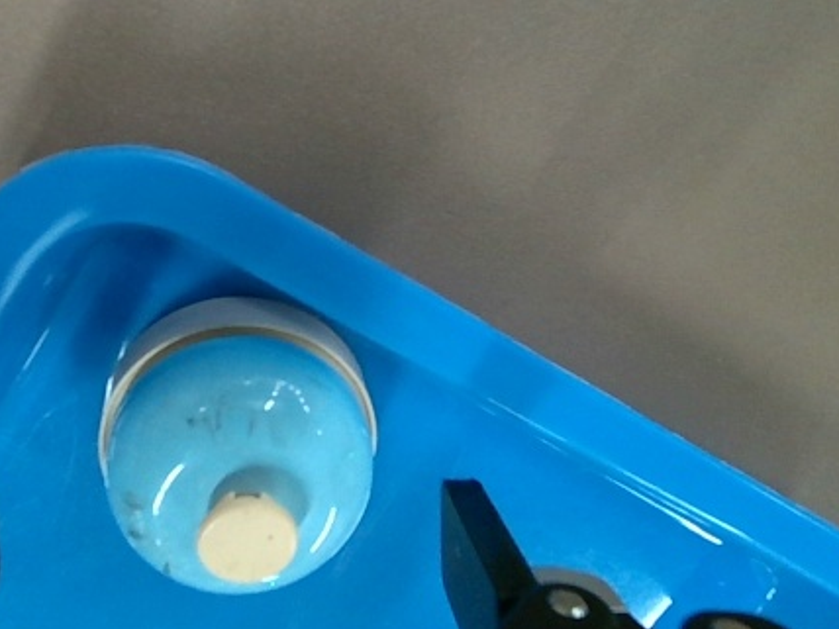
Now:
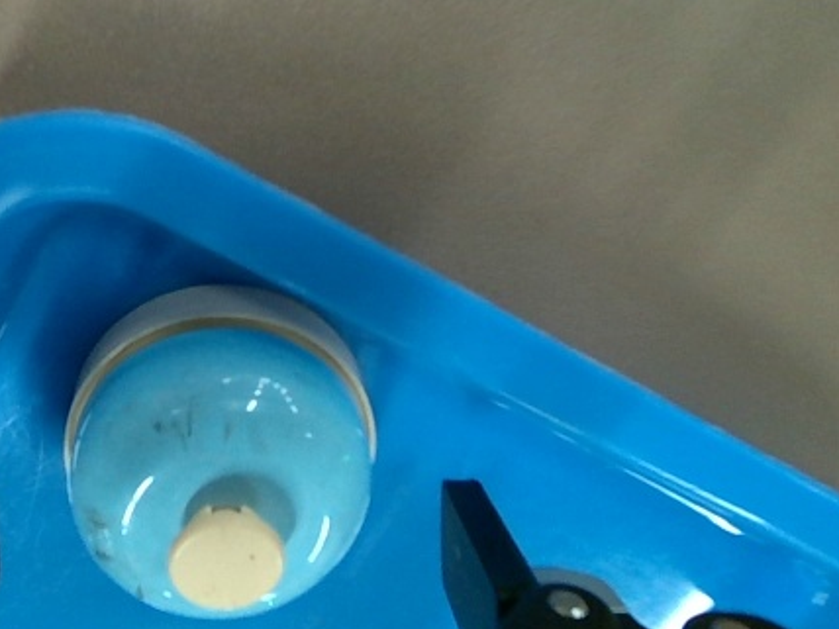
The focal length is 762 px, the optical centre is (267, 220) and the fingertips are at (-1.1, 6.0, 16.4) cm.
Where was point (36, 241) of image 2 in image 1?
[79, 255]
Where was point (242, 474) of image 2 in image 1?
[262, 465]
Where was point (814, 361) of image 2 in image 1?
[770, 379]
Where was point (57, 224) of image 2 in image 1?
[99, 240]
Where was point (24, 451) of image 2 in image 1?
[59, 442]
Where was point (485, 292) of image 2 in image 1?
[475, 308]
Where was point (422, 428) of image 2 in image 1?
[419, 427]
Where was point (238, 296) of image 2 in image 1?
[260, 308]
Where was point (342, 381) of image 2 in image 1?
[348, 384]
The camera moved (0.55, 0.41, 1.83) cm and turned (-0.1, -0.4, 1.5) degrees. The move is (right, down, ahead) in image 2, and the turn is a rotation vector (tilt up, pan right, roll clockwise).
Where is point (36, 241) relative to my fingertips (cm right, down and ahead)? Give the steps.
In image 1: (79, 255)
Lens distortion: small
Without the rotation = (79, 255) rotated by (0.1, 0.4, -1.5) degrees = (86, 258)
Shift in x = 86 - 36 = 50 px
Pixels from centre = 86 - 267 = -181 px
Depth = (focal length × move right - pixels from centre × move ahead) / shift = (762 × 0.55 - (-181) × 1.83) / 50 = (419.1 - (-331.23)) / 50 = 750.33 / 50 = 15.0 cm
Right of the camera = (x - centre x) × depth / focal length = (36 - 267) × 15.0 / 762 = -4.5 cm
Down from the camera = (y - centre y) × depth / focal length = (241 - 220) × 15.0 / 762 = 0.4 cm
Offset = (right, down, depth) - fingertips = (-4.5, 0.4, 15.0) - (-1.1, 6.0, 16.4) = (-3.4, -5.6, -1.4) cm
Between the fingers? no
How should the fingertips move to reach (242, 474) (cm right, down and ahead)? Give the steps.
In image 1: (262, 465)
Lens distortion: small
Without the rotation = (262, 465) rotated by (0.1, 0.4, -1.5) degrees = (274, 464)
Shift in x = 274 - 242 = 32 px
Pixels from centre = 274 - 267 = 7 px
Depth = (focal length × move right - pixels from centre × move ahead) / shift = (762 × 0.55 - 7 × 1.83) / 32 = (419.1 - 12.81) / 32 = 406.29 / 32 = 12.7 cm
Right of the camera = (x - centre x) × depth / focal length = (242 - 267) × 12.7 / 762 = -0.4 cm
Down from the camera = (y - centre y) × depth / focal length = (474 - 220) × 12.7 / 762 = 4.2 cm
Offset = (right, down, depth) - fingertips = (-0.4, 4.2, 12.7) - (-1.1, 6.0, 16.4) = (0.7, -1.8, -3.7) cm
Between the fingers? no
